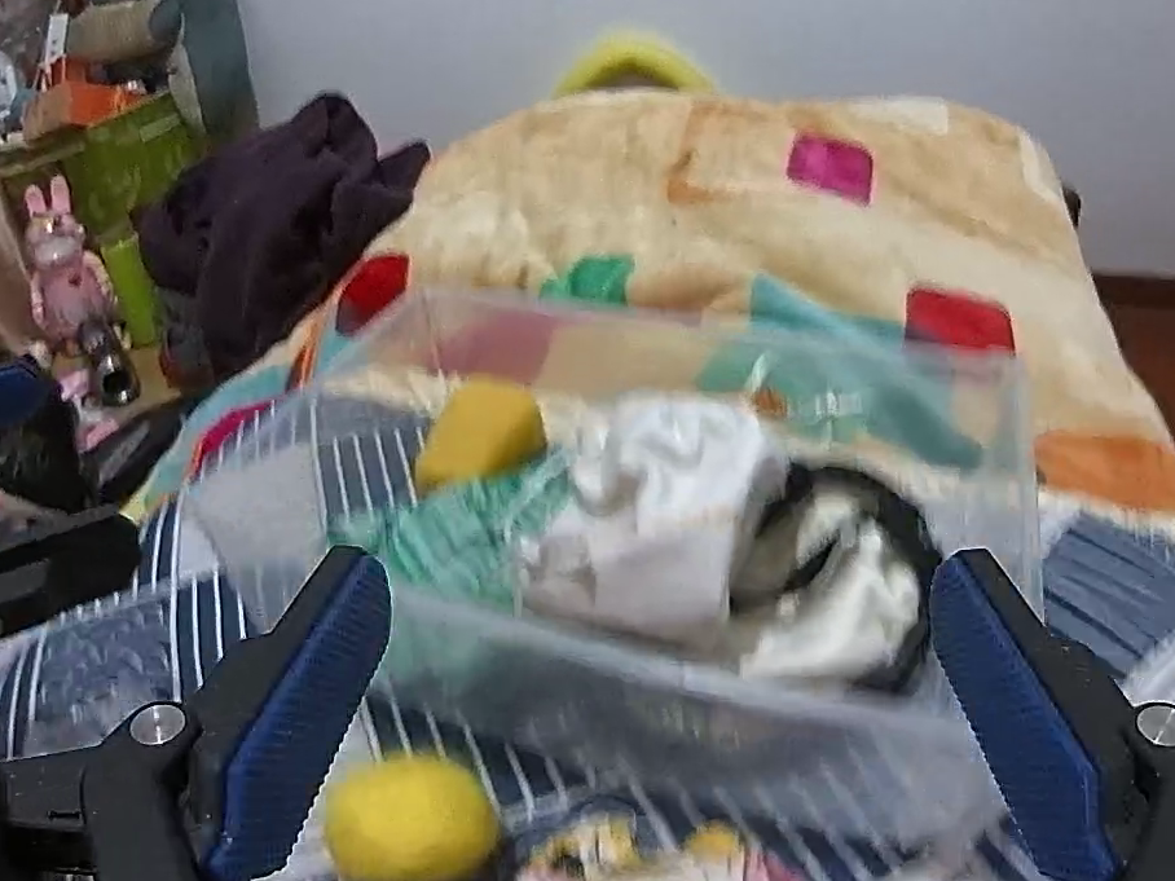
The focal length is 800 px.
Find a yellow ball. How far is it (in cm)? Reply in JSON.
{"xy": [408, 820], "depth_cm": 16.9}
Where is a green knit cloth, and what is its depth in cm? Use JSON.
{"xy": [447, 529], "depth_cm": 26.7}
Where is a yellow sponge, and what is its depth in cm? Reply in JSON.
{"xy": [479, 432], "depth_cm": 31.6}
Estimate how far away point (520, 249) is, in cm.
71.3
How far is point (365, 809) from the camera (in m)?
0.17
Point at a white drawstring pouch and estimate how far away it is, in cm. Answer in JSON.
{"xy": [667, 510], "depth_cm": 21.6}
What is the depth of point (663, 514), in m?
0.21
